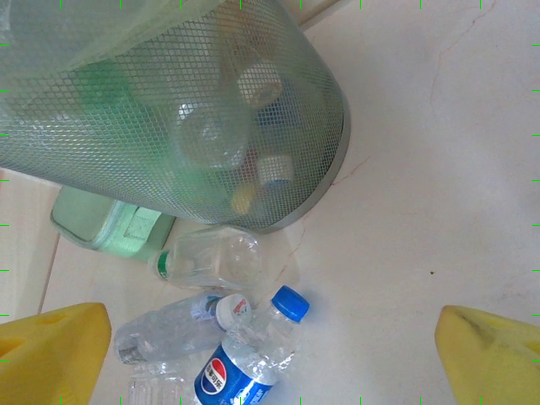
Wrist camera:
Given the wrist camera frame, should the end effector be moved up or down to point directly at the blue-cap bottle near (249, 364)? Down
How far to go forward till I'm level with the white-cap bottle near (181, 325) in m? 0.164 meters
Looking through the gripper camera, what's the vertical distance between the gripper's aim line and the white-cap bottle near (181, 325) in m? Down by 0.179 meters
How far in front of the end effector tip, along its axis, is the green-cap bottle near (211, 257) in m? 0.187 meters
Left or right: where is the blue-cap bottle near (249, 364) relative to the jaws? Left
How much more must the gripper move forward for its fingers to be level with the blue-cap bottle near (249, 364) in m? 0.105 meters
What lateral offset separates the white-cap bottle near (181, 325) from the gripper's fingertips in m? Left by 0.087 meters
